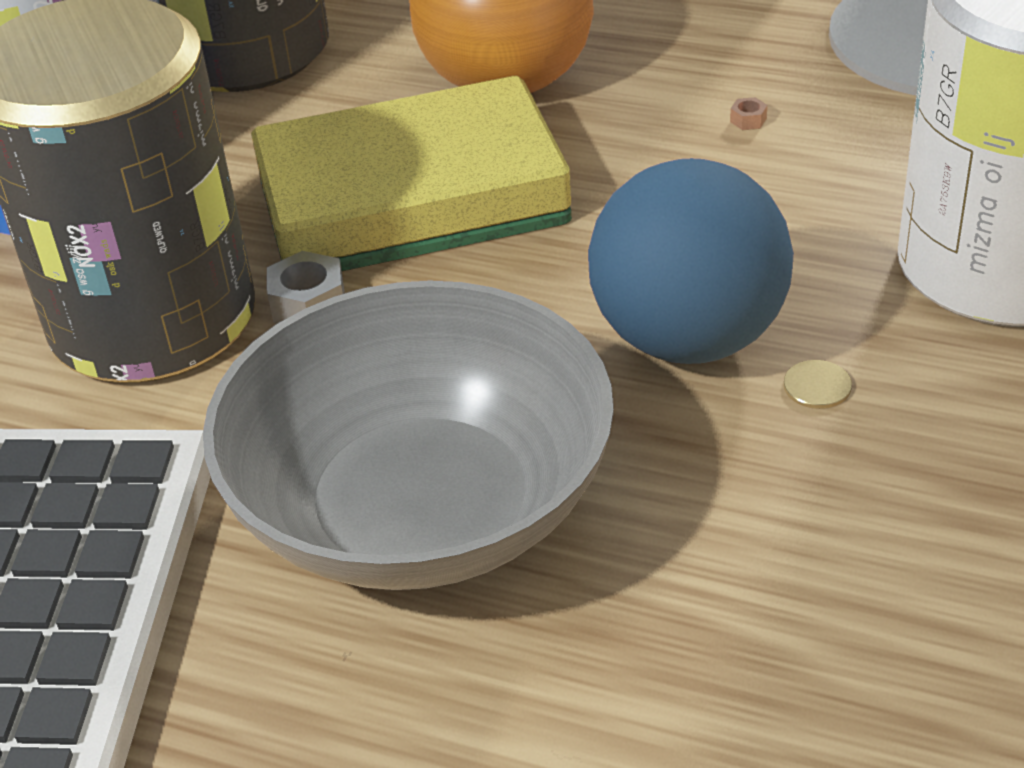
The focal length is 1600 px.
depth of the ball @ column 690, row 261
I need it in mm. Answer: About 488 mm.
Estimate how far the coin @ column 817, row 384 lies from the surface at column 356, row 481 in the physical scene. I need it in mm. Answer: About 152 mm.
Estimate how far from the lens the coin @ column 817, row 384 is. I need it in mm. Answer: About 520 mm.
Which is closer to the camera if you compare the nut @ column 748, row 113 and the surface at column 152, row 142? Answer: The surface at column 152, row 142.
Given the surface at column 356, row 481 and the sponge @ column 413, row 175, return the one closer to the camera. Answer: The surface at column 356, row 481.
